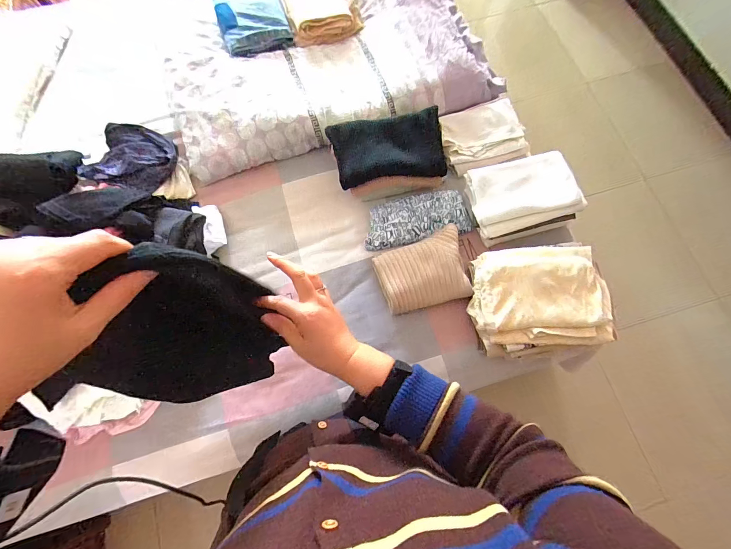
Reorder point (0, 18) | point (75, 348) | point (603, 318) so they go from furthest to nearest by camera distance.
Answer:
1. point (0, 18)
2. point (603, 318)
3. point (75, 348)

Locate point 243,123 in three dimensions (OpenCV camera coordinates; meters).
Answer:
(-0.337, -0.418, 0.940)

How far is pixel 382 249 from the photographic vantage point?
3.008 feet

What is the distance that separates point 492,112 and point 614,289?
2040mm

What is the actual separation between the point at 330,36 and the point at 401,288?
0.82m

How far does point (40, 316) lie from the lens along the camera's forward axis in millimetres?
196

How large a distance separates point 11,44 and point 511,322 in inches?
69.96

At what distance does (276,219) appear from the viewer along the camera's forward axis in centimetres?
97.4

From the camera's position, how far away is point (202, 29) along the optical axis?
1054 mm

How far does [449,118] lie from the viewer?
1.03 meters

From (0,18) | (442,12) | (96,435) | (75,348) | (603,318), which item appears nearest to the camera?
(75,348)

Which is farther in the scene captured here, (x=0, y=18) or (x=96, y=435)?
(x=0, y=18)

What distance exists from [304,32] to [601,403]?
159.0 cm

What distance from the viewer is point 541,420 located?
1310 millimetres

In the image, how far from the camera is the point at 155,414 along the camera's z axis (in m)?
0.82

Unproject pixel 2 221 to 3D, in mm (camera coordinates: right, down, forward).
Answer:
(-1000, -147, 933)

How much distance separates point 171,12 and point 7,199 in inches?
29.50

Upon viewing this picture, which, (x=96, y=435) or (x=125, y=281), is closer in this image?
(x=125, y=281)

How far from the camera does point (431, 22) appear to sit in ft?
3.33

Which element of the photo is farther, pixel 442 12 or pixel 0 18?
pixel 0 18

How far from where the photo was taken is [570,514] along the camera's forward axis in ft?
0.81

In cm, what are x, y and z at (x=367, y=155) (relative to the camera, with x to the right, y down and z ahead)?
(0.5, -31.8, 90.4)

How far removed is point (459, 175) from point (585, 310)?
47.4 cm
